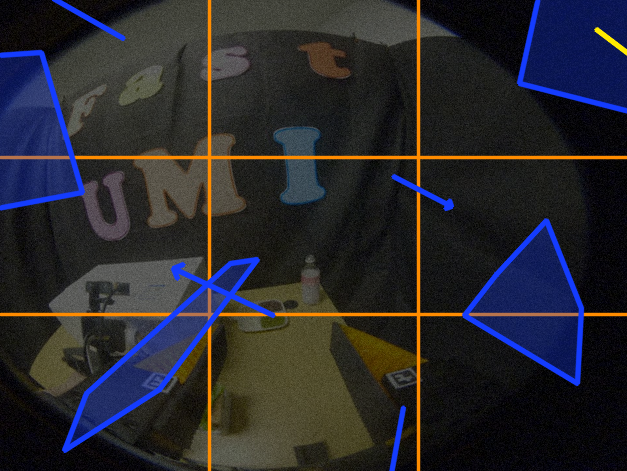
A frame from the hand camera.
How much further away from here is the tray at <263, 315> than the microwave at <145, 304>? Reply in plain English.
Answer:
Subtracting the depth of the microwave at <145, 304> from that of the tray at <263, 315> gives 0.318 metres.
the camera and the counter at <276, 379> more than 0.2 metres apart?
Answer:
yes
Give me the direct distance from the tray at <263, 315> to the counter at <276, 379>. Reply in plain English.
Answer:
Between the tray at <263, 315> and the counter at <276, 379>, the distance is 0.263 metres.
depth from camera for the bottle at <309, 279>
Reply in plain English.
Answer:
Relative to the camera, the bottle at <309, 279> sits at a depth of 0.627 metres.
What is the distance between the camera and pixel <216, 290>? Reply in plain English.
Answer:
Seen from the camera, pixel <216, 290> lies at a depth of 0.722 metres.
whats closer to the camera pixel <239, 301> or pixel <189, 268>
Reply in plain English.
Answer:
Looking at pixel <239, 301> and pixel <189, 268>, the camera sits closer to pixel <189, 268>.
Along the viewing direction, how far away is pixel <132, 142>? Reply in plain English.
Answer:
The distance from the camera to pixel <132, 142> is 0.452 metres.
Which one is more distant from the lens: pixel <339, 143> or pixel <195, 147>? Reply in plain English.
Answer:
Given pixel <339, 143> and pixel <195, 147>, the farther one from the lens is pixel <339, 143>.
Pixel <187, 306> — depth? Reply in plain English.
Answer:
Looking through the camera, pixel <187, 306> is about 0.346 metres away.
